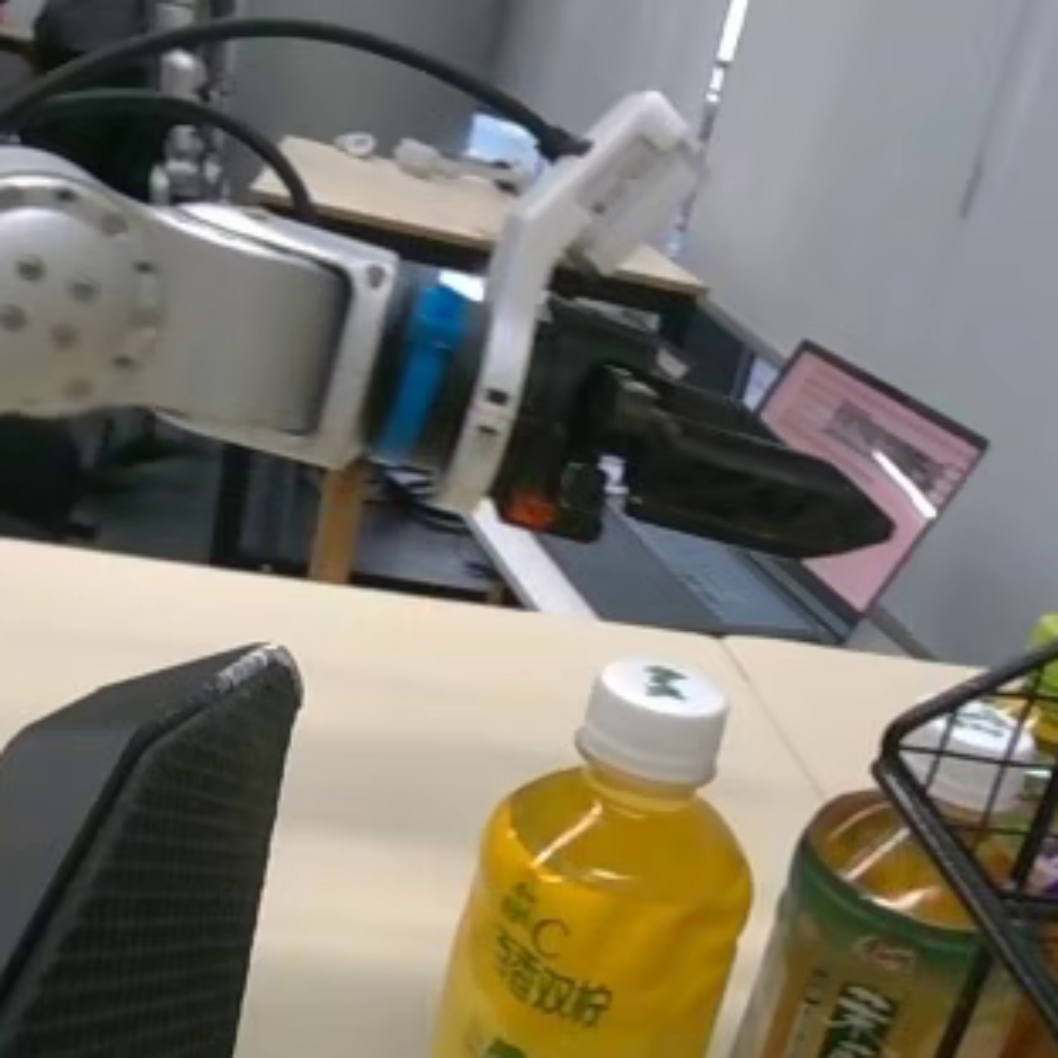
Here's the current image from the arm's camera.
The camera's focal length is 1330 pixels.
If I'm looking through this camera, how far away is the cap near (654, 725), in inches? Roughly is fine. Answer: 11 in
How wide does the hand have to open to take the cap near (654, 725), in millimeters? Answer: 30 mm
